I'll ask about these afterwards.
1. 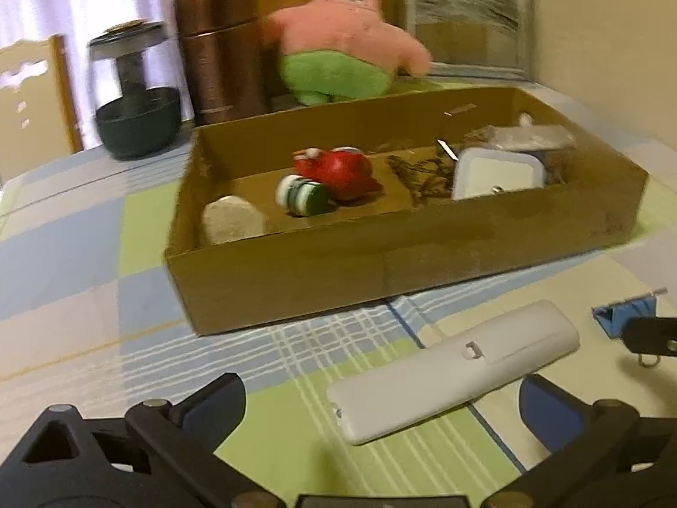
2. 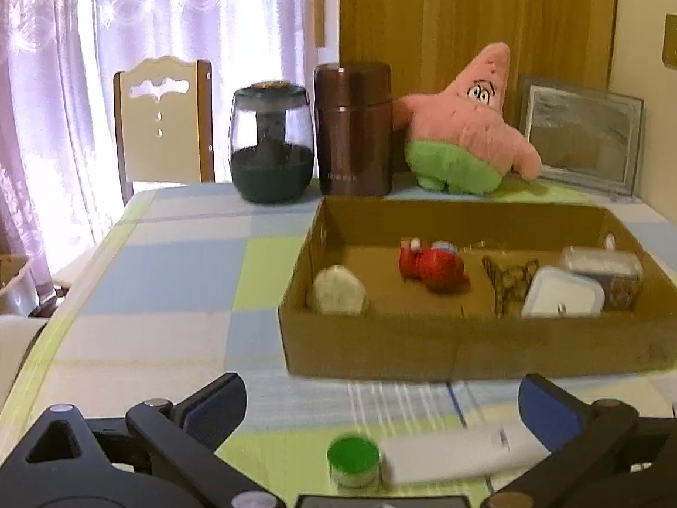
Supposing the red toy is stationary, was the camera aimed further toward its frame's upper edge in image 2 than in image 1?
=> Yes.
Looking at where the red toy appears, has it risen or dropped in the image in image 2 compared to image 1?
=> Dropped.
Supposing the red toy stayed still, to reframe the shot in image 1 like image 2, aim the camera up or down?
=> Up.
